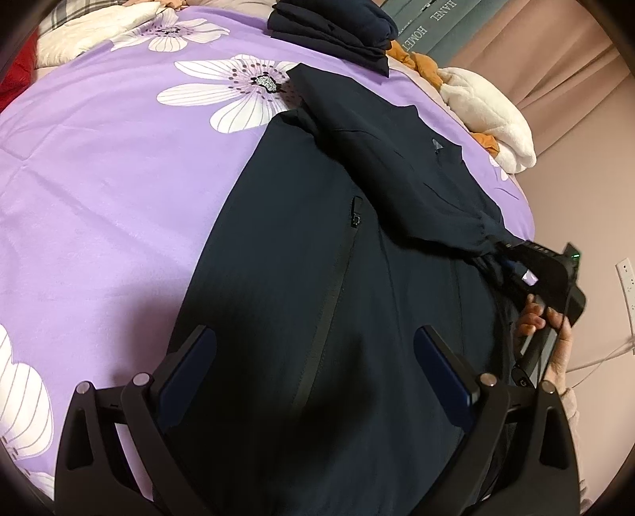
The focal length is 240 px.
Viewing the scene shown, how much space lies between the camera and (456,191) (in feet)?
1.148

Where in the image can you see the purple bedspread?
(99, 190)

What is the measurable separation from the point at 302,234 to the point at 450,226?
6.68 inches

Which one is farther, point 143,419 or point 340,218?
point 340,218

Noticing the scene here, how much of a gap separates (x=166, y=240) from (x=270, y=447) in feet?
0.437

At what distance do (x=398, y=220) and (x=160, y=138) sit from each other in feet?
0.733

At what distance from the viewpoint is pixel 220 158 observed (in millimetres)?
172

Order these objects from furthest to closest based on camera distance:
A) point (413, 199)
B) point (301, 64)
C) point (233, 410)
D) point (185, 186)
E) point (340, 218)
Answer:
point (301, 64), point (413, 199), point (340, 218), point (185, 186), point (233, 410)

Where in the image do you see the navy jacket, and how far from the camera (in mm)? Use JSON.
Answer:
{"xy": [317, 278], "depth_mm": 155}

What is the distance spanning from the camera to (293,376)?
12.2 cm

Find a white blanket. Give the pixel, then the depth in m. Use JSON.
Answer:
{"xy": [488, 115], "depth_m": 0.533}

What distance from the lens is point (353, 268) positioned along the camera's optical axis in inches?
6.82

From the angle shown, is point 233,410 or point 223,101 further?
point 223,101

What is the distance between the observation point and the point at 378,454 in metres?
0.119

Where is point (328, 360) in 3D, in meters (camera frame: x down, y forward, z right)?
(0.060, 0.135, 0.006)

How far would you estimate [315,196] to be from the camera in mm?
184

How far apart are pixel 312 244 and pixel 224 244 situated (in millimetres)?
58

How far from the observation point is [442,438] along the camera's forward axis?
0.145 metres

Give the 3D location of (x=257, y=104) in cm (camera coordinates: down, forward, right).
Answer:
(-17.2, 22.5, -6.7)

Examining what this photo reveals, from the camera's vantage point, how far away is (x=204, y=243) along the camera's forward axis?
138 millimetres
